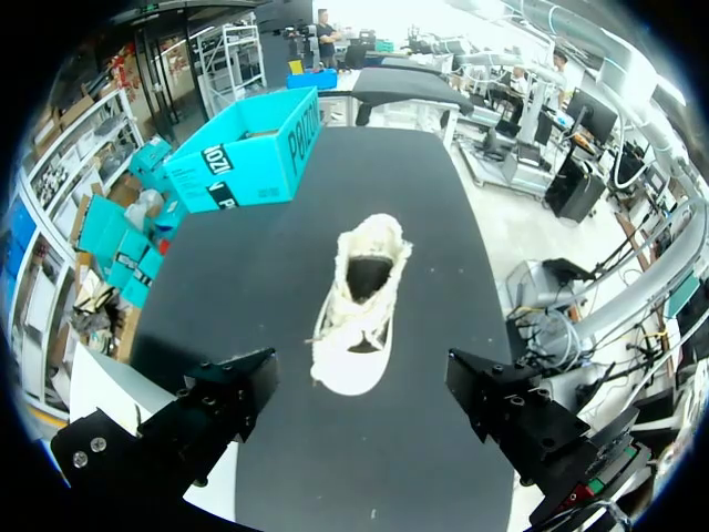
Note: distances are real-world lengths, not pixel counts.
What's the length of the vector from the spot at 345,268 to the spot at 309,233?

About 16.8cm, straight-line.

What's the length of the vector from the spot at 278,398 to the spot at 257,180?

About 38.1cm, straight-line.

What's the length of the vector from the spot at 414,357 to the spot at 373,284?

About 12.0cm, straight-line.

